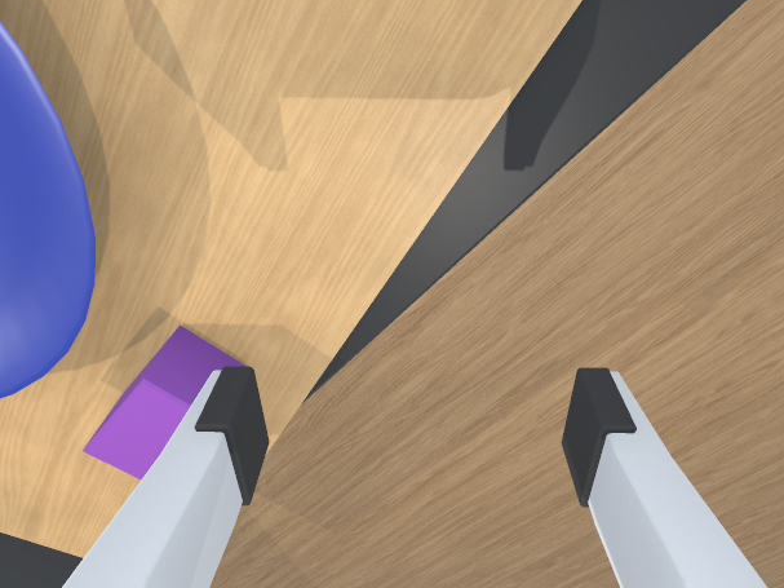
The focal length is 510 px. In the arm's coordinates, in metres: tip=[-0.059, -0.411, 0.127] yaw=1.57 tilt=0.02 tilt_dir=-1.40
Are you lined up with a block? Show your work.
Block: pixel (156, 403)
Going straight down, the gripper lands at: (420, 223)
Offset right in the picture ≈ -0.102 m
Offset up in the picture ≈ -0.060 m
Picture right, in the arm's axes = (cos(yaw), sin(yaw)) = (cos(1.57), sin(1.57)) = (0.001, 1.000)
Picture up, in the arm's axes = (-sin(yaw), cos(yaw)) = (-1.000, 0.001)
Move = offset right · picture right + offset up · picture up = -0.102 · (0.001, 1.000) + (-0.060) · (-1.000, 0.001) = (0.060, -0.102) m
Goal = tip + move = (-0.059, -0.411) + (0.060, -0.102) = (0.001, -0.513) m
Length of the move = √(0.060² + (-0.102)²) = 0.118 m
Lined up (within 0.02 m)? 0.118 ≥ 0.02, so no
